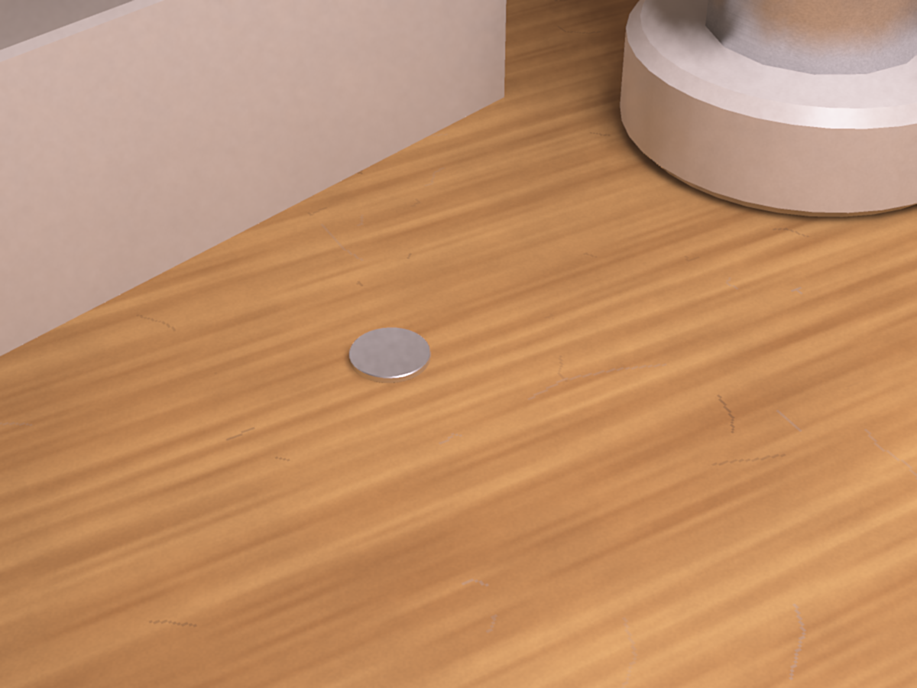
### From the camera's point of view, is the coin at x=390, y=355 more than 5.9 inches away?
yes

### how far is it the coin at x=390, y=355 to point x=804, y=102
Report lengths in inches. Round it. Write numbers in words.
five inches

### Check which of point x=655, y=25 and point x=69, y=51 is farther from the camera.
point x=655, y=25

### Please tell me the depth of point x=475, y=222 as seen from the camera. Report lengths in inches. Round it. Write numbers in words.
sixteen inches

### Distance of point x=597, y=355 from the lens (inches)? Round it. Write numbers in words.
fourteen inches

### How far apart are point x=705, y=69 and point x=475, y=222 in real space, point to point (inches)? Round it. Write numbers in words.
three inches

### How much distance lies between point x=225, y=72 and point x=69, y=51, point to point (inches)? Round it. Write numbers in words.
two inches

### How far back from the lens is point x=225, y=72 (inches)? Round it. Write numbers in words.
fifteen inches

